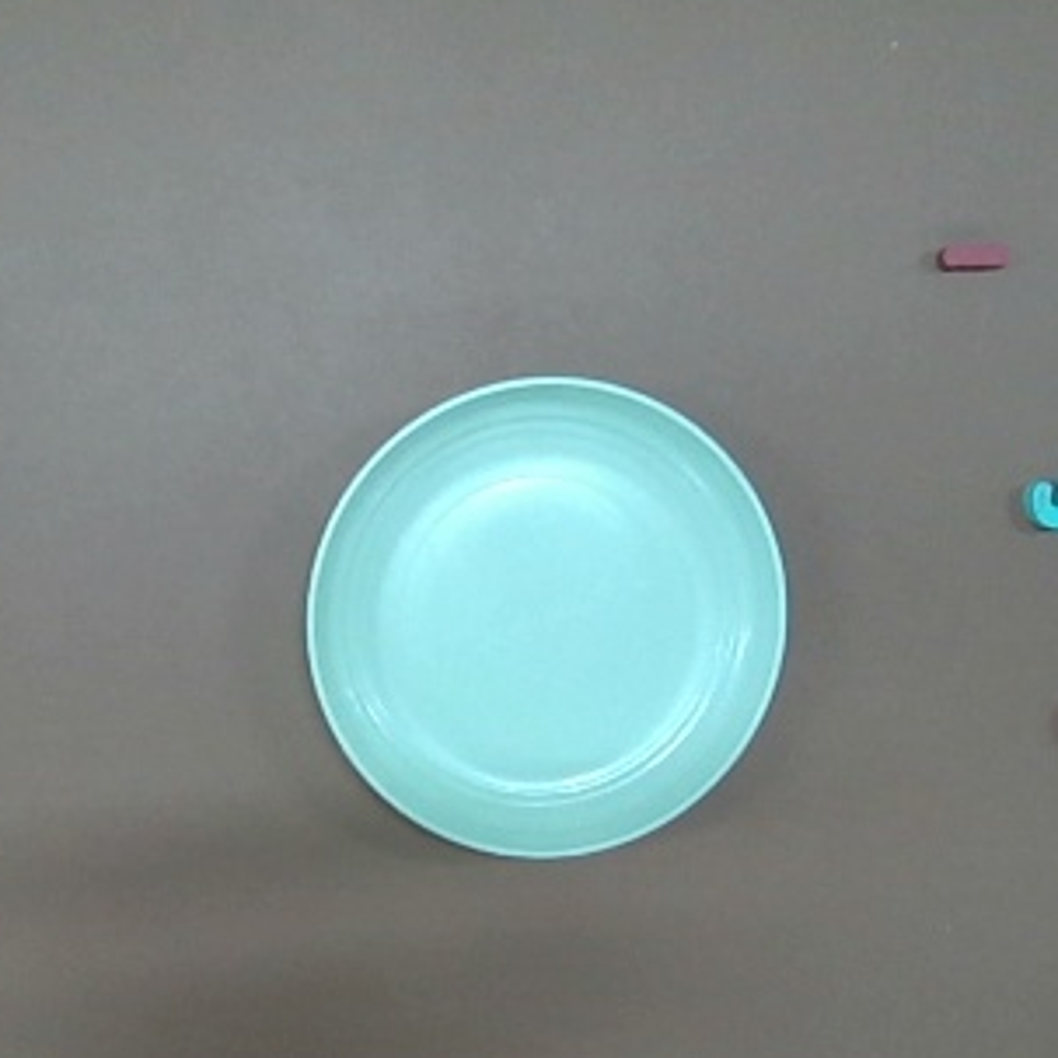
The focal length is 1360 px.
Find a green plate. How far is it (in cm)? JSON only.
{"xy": [542, 591], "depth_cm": 57.4}
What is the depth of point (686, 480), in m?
0.558
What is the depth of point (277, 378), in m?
0.563
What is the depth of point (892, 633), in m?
0.583
